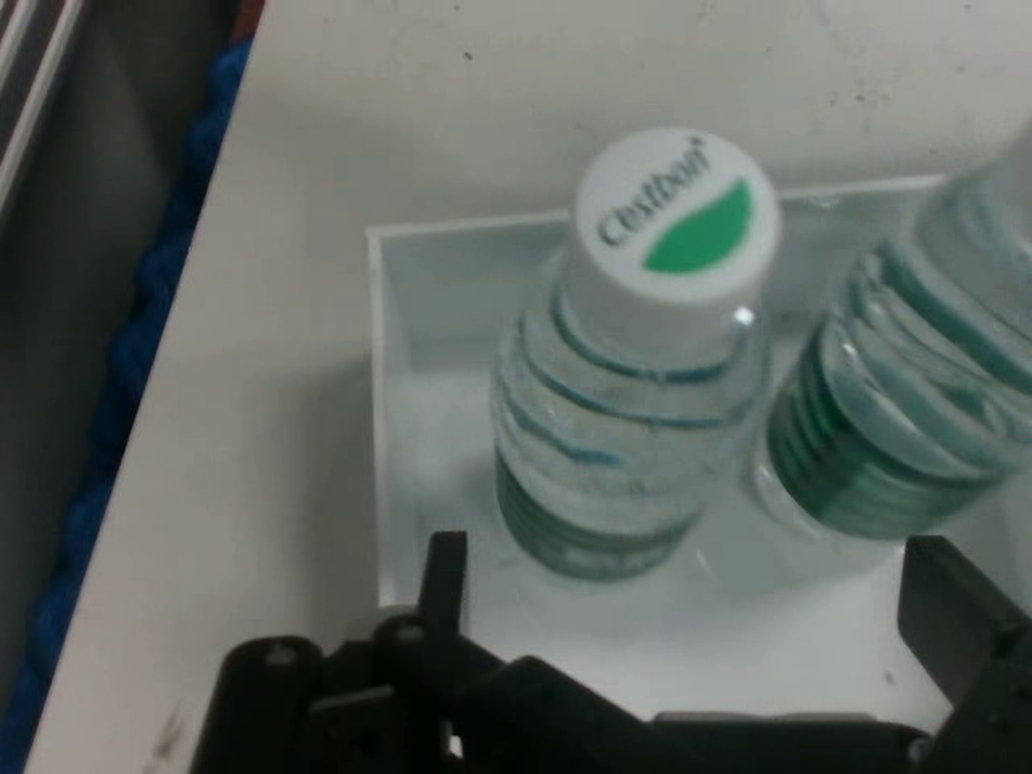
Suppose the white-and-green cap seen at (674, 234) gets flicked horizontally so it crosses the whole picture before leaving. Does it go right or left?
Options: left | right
left
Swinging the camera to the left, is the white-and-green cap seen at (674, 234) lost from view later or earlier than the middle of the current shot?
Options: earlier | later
earlier
